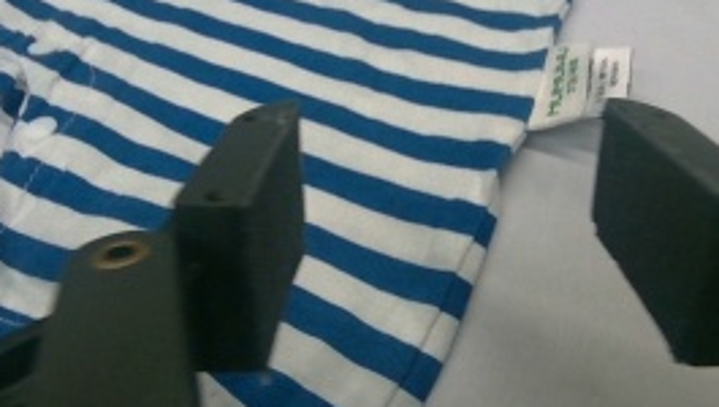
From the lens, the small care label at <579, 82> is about six inches away.
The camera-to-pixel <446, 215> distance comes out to six inches.
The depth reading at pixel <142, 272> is three inches.
